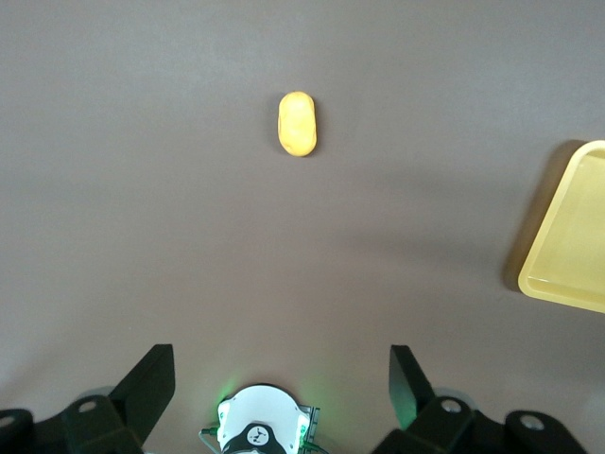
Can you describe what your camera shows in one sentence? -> A small yellow oblong object and part of a pale yellow tray sit on a plain grey surface, with black gripper fingers and a white device with a green glow at the bottom edge.
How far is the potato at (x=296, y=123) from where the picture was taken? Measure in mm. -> 511
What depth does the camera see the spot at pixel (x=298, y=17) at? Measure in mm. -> 524
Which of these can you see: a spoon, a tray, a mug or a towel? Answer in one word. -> Tray
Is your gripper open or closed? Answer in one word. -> Open
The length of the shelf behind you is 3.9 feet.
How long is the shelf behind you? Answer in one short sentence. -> The shelf behind me is 3.9 feet long.
